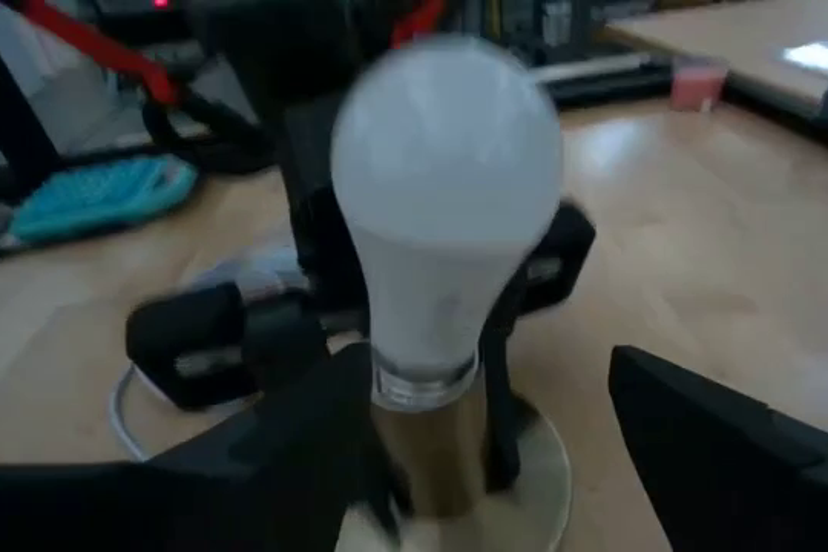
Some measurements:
How far from the tips of my gripper is the bulb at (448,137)? I need it in centimeters. Number only.

4.9

